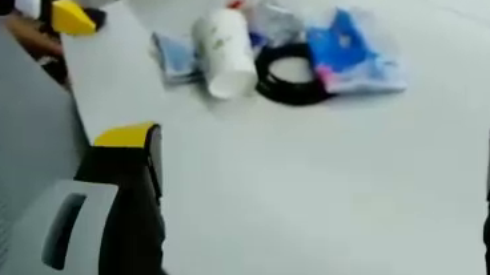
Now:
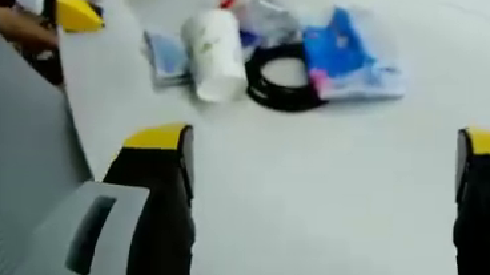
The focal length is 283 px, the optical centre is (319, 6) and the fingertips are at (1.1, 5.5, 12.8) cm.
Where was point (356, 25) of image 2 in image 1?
[358, 25]
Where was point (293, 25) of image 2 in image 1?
[297, 27]
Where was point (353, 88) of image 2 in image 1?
[358, 81]
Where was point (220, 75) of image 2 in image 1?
[232, 70]
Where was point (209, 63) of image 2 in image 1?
[221, 59]
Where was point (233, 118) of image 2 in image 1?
[244, 113]
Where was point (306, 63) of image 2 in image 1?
[311, 61]
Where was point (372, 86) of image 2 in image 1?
[376, 80]
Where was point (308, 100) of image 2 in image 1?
[315, 94]
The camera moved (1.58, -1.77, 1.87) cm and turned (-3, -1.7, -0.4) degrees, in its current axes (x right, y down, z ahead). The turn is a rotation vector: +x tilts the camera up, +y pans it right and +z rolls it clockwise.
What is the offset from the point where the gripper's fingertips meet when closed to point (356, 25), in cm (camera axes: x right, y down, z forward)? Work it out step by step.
Same point in image 1: (358, 25)
Lens distortion: too large to triangulate
Depth by eye ≈ 33.5 cm
Right of the camera ≈ 4.4 cm
Down from the camera ≈ 2.4 cm
Offset = (right, down, depth) − fingertips = (4.4, 2.4, 33.5) − (1.1, 5.5, 12.8) = (3.3, -3.1, 20.7) cm
If I closed now, would that point be between the fingertips? no
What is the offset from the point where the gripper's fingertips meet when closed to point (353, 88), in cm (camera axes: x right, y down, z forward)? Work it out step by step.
Same point in image 1: (358, 81)
Lens distortion: small
Corrected for the turn = (358, 81) rotated by (3, 1.7, 0.4) degrees = (366, 66)
Shift in y = 66 − 88 = -22 px
Pixels from centre = 66 − 6 = 60 px
Depth = (focal length × move down − pixels from centre × move ahead) ÷ shift = (283 × (-1.77) − 60 × 1.87) ÷ (-22) = (-500.91 − 112.2) ÷ (-22) = -613.11 ÷ (-22) = 27.9 cm
Right of the camera ≈ 3.5 cm
Down from the camera ≈ 8.4 cm
Offset = (right, down, depth) − fingertips = (3.5, 8.4, 27.9) − (1.1, 5.5, 12.8) = (2.4, 2.9, 15.1) cm
If I closed now, would that point be between the fingertips? no
